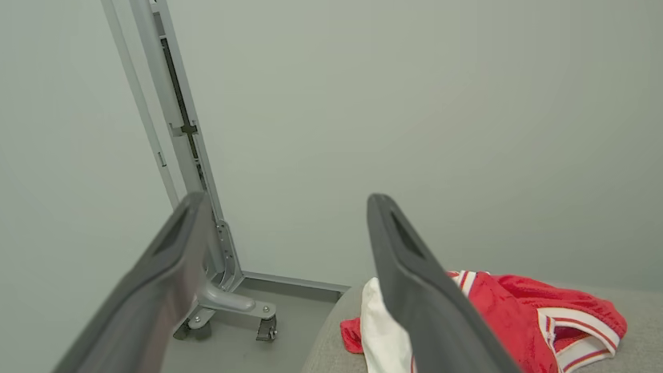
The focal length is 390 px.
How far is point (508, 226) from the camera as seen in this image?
0.76 meters

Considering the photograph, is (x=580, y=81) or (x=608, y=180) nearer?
(x=580, y=81)

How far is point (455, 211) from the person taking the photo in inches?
30.68

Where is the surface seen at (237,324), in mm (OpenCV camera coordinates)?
(-240, 355, 980)

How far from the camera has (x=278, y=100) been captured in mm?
793

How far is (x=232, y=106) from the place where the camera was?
836 millimetres

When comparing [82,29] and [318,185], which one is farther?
[318,185]

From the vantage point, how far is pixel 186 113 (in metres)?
0.88

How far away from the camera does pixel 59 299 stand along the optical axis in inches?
23.93

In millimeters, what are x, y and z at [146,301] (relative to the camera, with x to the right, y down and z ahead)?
(-34, 21, 68)

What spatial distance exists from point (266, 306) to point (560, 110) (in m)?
0.71

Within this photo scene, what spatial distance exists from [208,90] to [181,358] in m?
0.64

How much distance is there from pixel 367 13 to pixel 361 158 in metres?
0.27

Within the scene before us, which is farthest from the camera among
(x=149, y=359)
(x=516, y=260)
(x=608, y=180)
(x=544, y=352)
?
(x=516, y=260)

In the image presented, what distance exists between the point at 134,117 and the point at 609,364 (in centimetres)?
81.5

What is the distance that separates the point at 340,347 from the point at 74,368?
41.7cm

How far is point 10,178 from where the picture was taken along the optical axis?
1.732ft

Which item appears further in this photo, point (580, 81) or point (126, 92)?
point (126, 92)

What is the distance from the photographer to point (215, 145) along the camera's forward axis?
897 millimetres

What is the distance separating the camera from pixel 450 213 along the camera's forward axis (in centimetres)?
78.4

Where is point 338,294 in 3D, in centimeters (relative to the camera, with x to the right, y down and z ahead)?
(1.6, 27.0, 98.4)

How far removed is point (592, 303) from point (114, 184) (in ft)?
2.44

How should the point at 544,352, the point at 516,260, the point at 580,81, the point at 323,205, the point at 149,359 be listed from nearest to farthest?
the point at 149,359 < the point at 544,352 < the point at 580,81 < the point at 516,260 < the point at 323,205
